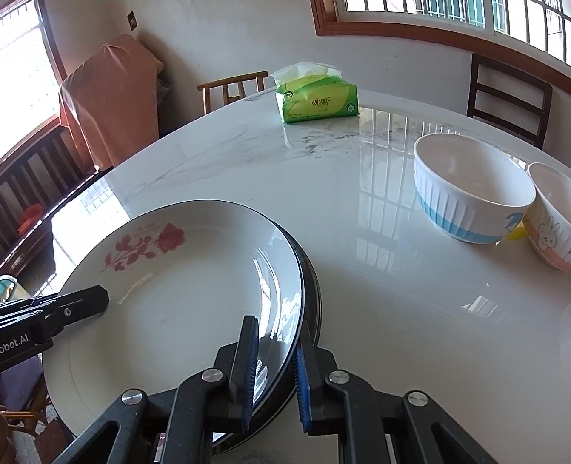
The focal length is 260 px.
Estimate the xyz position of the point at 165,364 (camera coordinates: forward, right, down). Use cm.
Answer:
(12.5, -6.9, 7.5)

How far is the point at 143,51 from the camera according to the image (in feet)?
5.115

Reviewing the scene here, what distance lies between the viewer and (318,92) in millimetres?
384

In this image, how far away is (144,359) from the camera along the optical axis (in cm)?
12.7

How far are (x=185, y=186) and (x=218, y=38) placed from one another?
1530 mm

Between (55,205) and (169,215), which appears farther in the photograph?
(55,205)

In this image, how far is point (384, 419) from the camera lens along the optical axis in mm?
57

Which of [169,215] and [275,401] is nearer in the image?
[275,401]

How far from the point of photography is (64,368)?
0.346 ft

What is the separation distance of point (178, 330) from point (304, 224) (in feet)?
0.445

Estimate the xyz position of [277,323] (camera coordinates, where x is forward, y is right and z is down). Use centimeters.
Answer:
(12.3, -0.4, 4.5)

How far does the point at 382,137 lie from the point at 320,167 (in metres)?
0.127

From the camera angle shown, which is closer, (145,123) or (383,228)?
(383,228)

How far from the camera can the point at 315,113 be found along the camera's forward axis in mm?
403

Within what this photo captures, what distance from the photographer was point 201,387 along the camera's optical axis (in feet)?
0.207

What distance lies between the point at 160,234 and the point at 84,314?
8.3 cm

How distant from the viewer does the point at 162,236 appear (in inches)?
7.15

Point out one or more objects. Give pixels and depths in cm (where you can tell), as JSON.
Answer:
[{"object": "rose plate", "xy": [189, 311], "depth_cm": 15.1}, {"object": "tissue pack", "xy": [317, 98], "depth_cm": 38.6}, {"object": "blue-striped bowl", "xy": [472, 196], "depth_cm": 13.8}, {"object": "rabbit bowl", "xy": [568, 226]}]
